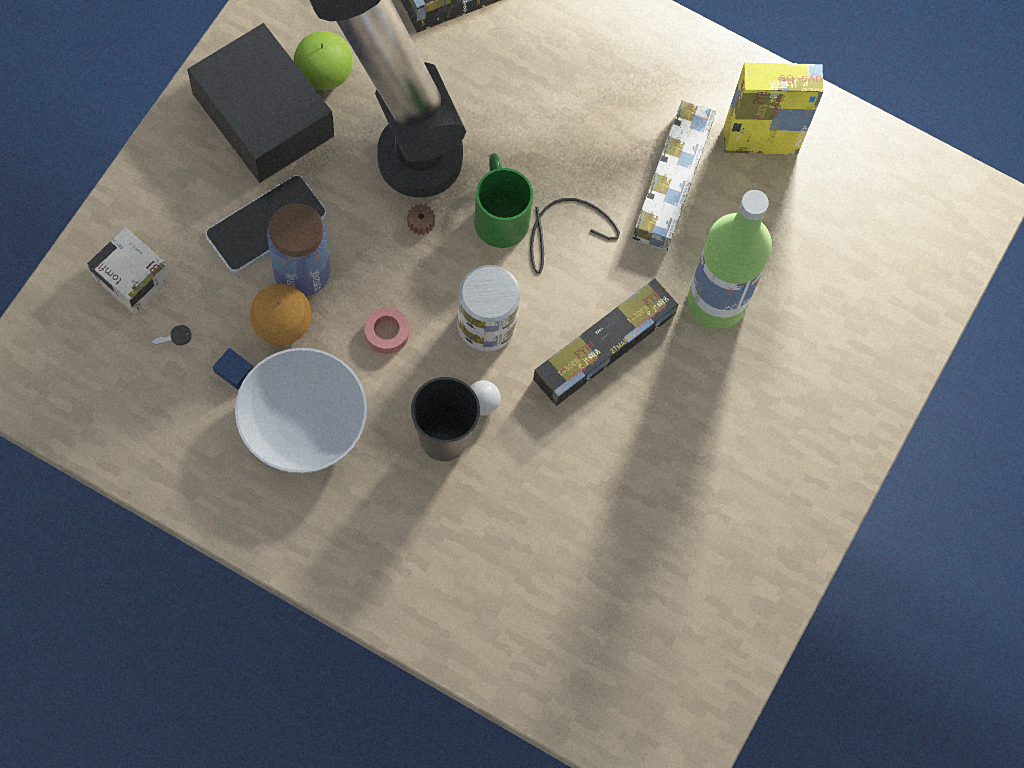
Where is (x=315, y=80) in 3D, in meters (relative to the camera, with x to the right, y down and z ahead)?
(-0.251, -0.388, 2.576)

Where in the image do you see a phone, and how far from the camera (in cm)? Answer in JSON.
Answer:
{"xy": [251, 223], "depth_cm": 254.8}

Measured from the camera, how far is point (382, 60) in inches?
88.09

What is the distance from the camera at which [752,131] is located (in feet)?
8.404

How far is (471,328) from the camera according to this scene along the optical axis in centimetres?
245.2

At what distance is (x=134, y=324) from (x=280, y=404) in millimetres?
212

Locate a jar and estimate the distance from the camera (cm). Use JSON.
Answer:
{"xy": [299, 248], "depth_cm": 239.8}

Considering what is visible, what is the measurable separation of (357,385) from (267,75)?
1.389 feet

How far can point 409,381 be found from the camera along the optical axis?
2.497m

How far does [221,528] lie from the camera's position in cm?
242.4

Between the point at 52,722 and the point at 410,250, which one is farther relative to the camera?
the point at 52,722

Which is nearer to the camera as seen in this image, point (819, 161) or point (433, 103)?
point (433, 103)

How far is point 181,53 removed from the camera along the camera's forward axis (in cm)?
348.4

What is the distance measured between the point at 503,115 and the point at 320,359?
0.422 meters

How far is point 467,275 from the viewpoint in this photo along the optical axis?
2430 mm

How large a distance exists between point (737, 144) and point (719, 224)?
0.268 metres

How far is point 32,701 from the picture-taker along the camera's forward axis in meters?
3.105

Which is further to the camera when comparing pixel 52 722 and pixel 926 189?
pixel 52 722

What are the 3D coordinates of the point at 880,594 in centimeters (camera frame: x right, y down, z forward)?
(58.9, 33.7, 322.3)
